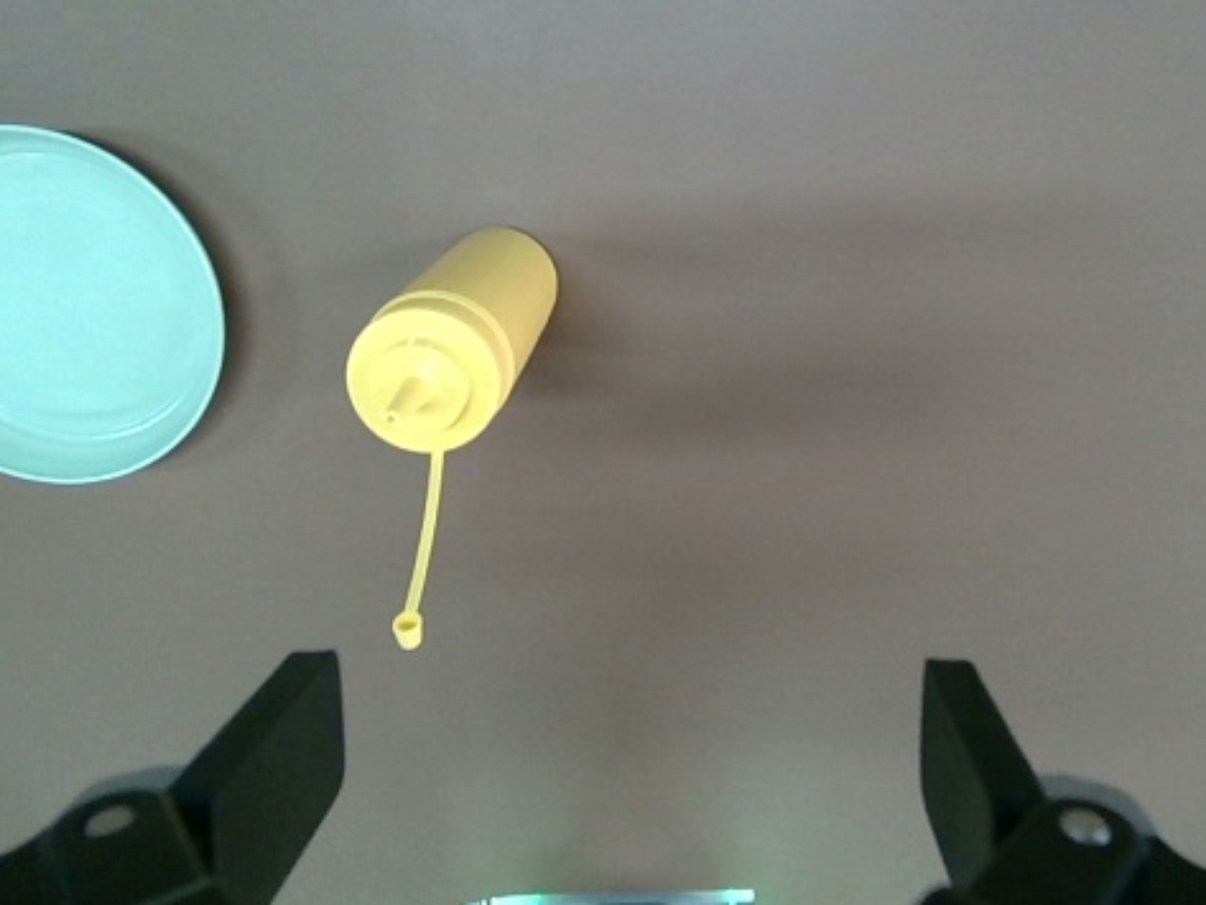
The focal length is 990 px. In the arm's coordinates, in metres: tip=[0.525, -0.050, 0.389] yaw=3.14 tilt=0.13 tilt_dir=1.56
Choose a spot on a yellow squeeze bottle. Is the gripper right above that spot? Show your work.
Yellow squeeze bottle: at (432, 368)
Where the gripper would land: (680, 257)
Gap right in the image ≈ -0.094 m
Gap up in the image ≈ -0.011 m
Image right, in the arm's axes = (cos(yaw), sin(yaw)) = (cos(3.14), sin(3.14)) = (-1.000, 0.002)
Image up, in the arm's axes = (-sin(yaw), cos(yaw)) = (-0.002, -1.000)
Move = gap right * image right + gap up * image up = -0.094 * (-1.000, 0.002) + (-0.011) * (-0.002, -1.000) = (0.094, 0.011) m
Target = tip + move = (0.525, -0.050) + (0.094, 0.011) = (0.619, -0.039) m
Length of the move = sqrt(0.094^2 + 0.011^2) = 0.095 m
Lined up (within 0.02 m)? 0.095 >= 0.02, so no
